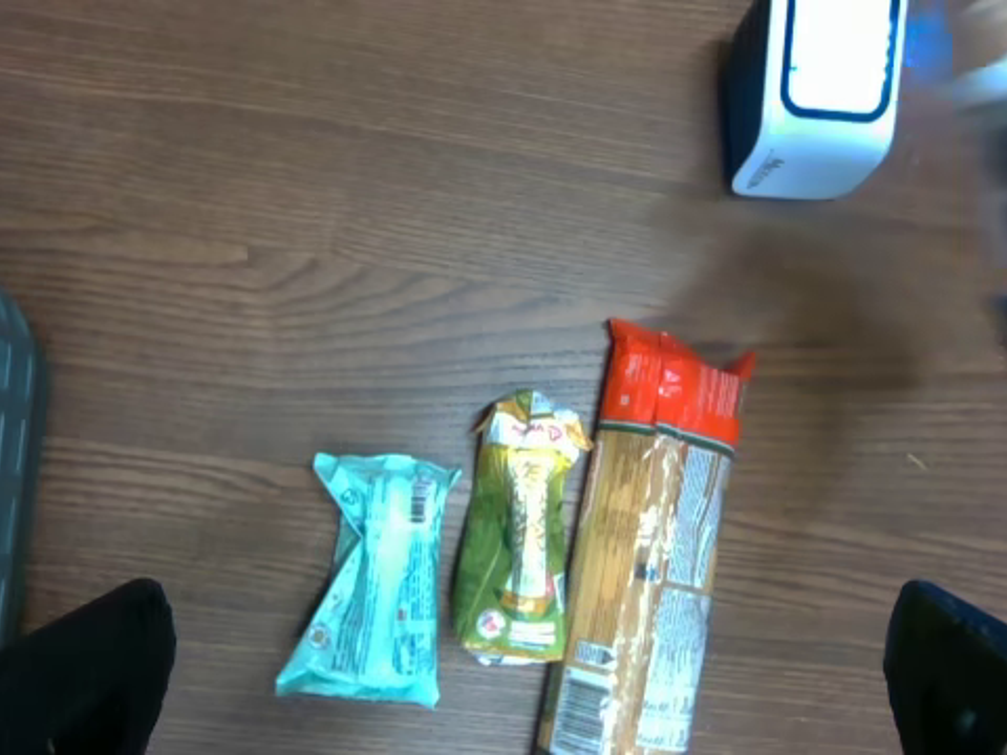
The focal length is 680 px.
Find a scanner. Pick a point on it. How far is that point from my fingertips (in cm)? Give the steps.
Where the fingertips would meet: at (512, 620), depth ≈ 9.5 cm
Scanner: at (810, 145), depth ≈ 41.2 cm
Forward = object depth − fingertip depth = 41.2 − 9.5 = 31.7 cm
Right of the fingertips ≈ 17.8 cm
Down from the fingertips ≈ -17.6 cm
Distance = √(forward² + right² + down²) = √(31.7² + 17.8² + (-17.6)²) = 40.4 cm
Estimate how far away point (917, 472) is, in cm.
44.7
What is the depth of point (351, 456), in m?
0.387
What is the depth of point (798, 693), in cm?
40.7
